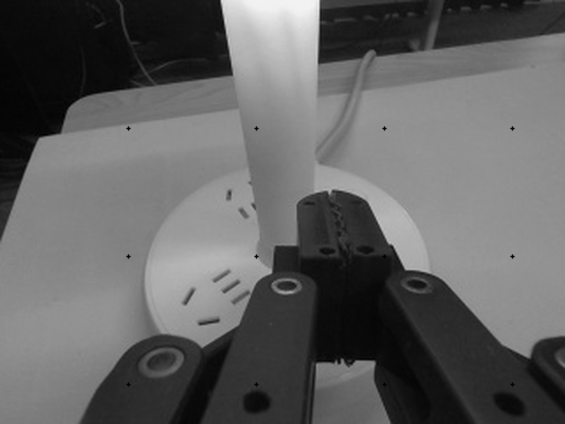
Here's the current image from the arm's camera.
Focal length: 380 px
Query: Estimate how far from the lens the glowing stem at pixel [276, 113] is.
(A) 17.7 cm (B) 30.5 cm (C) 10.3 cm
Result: (C)
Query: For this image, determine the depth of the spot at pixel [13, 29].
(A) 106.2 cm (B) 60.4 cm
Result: (A)
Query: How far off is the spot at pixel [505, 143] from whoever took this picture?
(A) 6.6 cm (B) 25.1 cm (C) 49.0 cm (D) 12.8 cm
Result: (B)
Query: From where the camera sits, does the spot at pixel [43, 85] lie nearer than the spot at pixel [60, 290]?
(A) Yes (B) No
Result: (B)
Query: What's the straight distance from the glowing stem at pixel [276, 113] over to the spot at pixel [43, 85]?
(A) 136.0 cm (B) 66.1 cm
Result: (A)
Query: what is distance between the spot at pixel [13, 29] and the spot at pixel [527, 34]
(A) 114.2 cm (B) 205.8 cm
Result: (B)
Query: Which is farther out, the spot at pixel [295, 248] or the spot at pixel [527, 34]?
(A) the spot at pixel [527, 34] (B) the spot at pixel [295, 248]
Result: (A)
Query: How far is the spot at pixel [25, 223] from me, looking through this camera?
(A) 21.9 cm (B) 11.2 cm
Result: (A)
